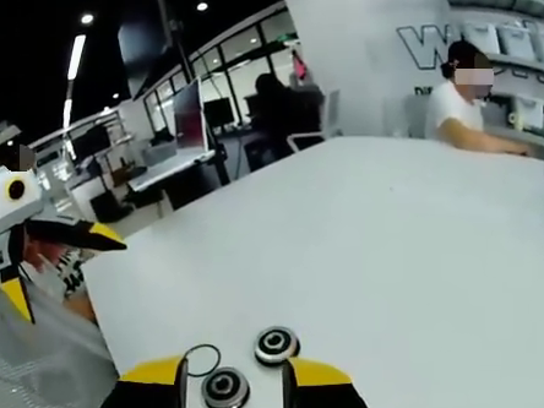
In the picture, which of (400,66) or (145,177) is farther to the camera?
(400,66)

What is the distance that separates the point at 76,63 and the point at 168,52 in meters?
2.873

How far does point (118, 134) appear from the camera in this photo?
462.4 centimetres

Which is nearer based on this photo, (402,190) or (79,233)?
(79,233)

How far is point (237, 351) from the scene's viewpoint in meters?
0.234

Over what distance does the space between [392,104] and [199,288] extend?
2.373 meters

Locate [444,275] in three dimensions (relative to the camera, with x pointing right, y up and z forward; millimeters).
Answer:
(222, -80, 267)

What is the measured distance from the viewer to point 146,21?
0.508m

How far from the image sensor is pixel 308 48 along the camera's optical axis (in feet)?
7.313

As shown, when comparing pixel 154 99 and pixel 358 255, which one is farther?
pixel 154 99

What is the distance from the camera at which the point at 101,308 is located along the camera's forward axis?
0.328 metres

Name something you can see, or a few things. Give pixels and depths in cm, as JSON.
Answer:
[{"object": "wheels", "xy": [226, 389], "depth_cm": 17.4}]

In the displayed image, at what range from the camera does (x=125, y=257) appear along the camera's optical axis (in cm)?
48.2

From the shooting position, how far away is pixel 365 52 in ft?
6.503

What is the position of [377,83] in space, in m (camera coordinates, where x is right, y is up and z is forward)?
(1.000, 1.115, 2.070)

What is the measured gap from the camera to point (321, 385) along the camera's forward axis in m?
0.070

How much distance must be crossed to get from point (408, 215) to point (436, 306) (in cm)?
22.0

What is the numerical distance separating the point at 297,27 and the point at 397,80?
43.01 inches
